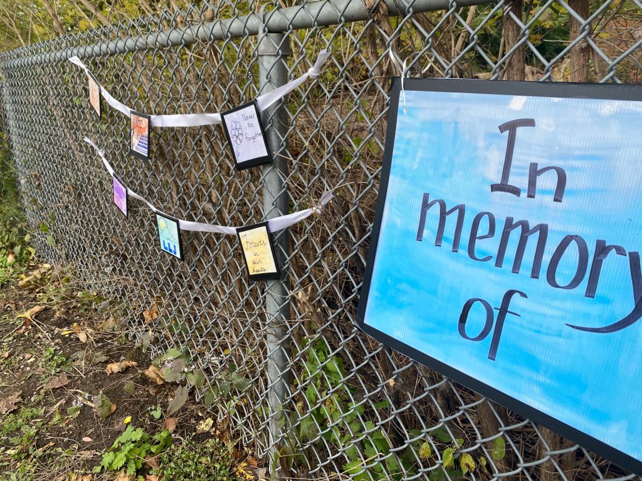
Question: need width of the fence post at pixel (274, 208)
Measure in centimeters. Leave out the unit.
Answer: 7.0

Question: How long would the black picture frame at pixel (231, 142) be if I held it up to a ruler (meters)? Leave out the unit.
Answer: 0.172

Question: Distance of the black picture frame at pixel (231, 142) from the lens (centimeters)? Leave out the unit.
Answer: 161.9

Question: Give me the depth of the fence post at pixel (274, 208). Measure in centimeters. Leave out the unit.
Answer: 159.1

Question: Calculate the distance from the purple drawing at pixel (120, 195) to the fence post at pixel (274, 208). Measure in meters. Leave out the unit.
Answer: 1.039

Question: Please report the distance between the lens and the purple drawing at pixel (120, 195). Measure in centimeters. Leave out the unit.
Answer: 235.5

